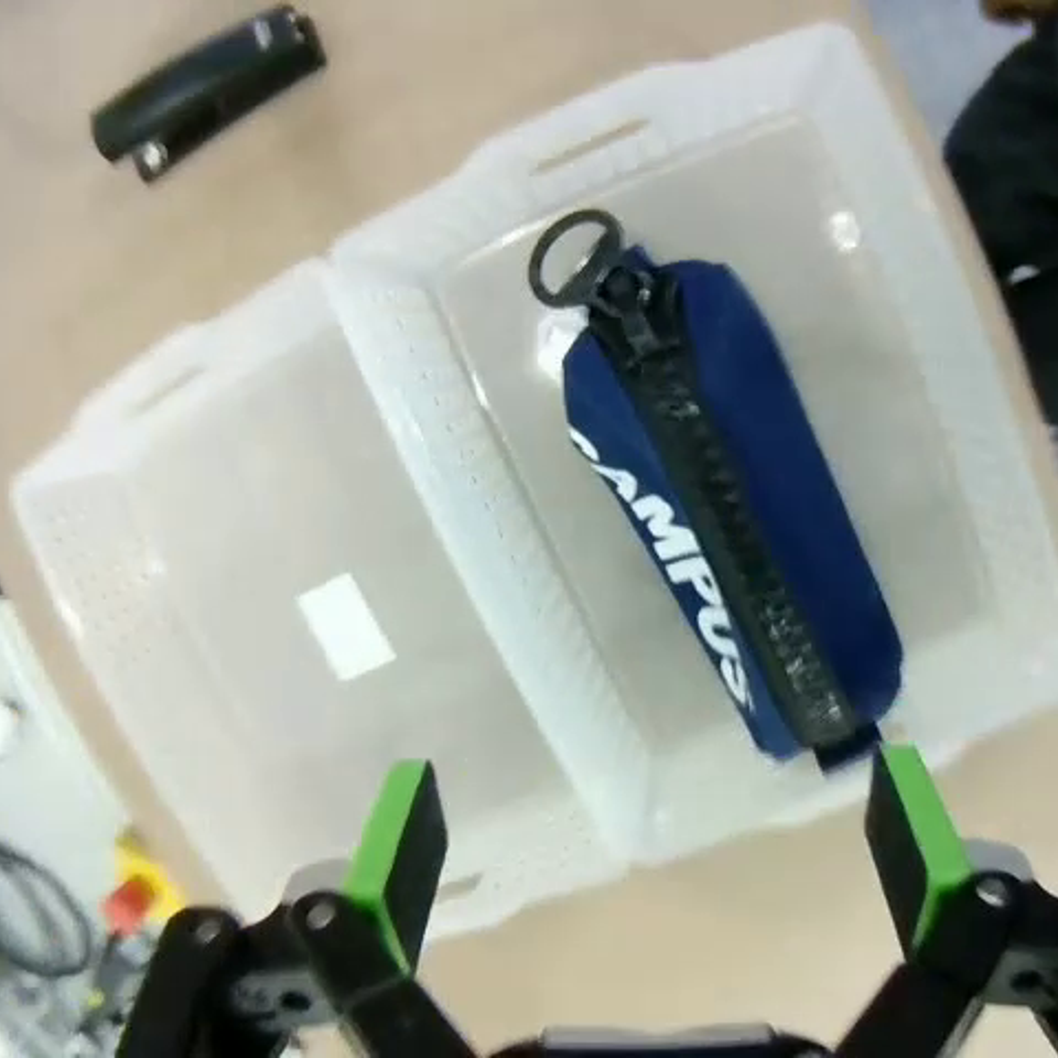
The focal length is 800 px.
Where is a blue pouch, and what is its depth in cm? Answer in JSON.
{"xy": [684, 413], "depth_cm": 26.7}
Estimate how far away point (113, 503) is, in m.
0.37
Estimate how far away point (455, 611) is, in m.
0.38
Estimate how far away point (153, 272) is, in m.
0.35
